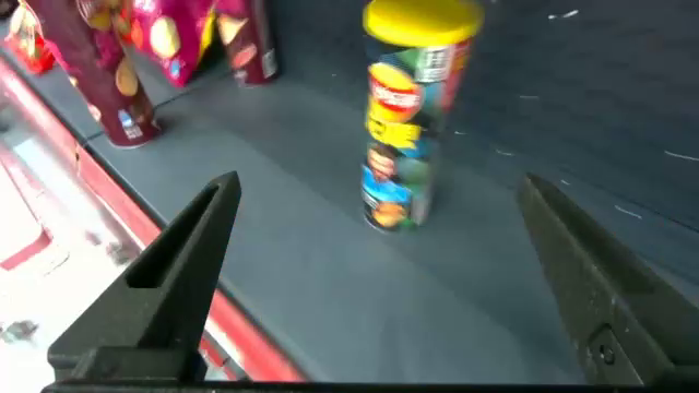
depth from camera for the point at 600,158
0.329 m
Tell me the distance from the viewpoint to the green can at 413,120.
0.244 m
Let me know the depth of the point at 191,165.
0.430 m
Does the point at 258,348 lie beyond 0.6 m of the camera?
No
